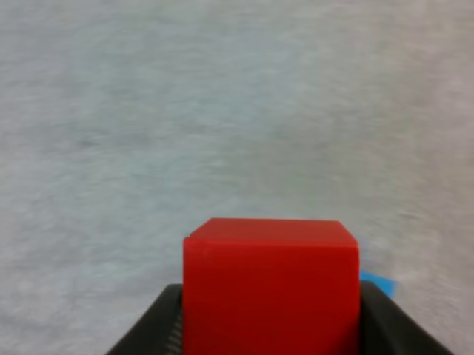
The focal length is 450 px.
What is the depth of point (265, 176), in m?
0.33
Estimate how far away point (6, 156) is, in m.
0.33
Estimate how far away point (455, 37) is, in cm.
34.8
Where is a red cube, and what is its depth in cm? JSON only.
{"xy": [270, 285], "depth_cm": 10.0}
